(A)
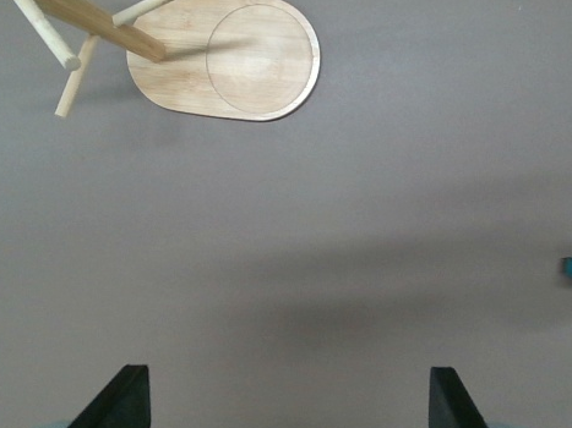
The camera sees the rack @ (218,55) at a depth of 53.1 cm.
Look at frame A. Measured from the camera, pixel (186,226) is 56.9 cm away.
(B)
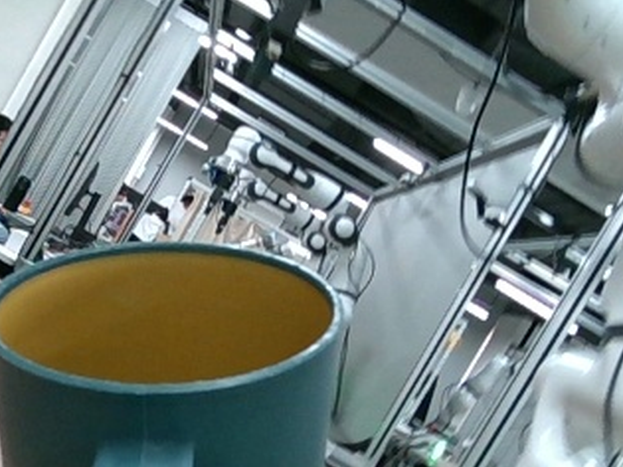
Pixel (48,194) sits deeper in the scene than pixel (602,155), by 99.5 cm.
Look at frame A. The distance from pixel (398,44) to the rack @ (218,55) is 20.0 cm.
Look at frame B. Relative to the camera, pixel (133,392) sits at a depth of 12.3 cm.
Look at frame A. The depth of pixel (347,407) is 57.3 cm.
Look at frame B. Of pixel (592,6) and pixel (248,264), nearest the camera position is pixel (248,264).
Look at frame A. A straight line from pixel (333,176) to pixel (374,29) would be 16.8 cm long.
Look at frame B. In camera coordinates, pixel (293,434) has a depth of 14.0 cm.
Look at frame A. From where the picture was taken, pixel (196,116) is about 55.0 cm away.
